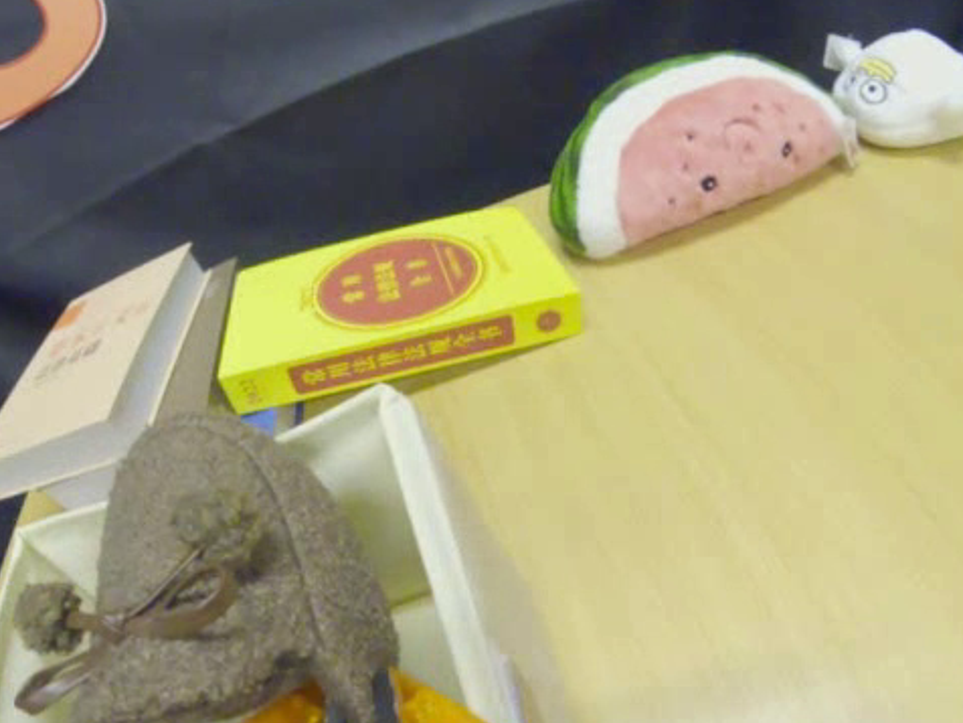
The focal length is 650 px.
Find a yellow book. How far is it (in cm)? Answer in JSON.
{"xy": [401, 302], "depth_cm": 48.1}
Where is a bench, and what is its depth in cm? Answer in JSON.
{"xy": [897, 503], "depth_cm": 24.9}
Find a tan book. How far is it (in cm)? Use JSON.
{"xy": [98, 375], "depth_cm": 48.0}
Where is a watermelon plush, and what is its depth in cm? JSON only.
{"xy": [692, 150], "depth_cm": 44.7}
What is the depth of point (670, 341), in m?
0.425
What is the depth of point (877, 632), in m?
0.205
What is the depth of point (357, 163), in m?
0.742
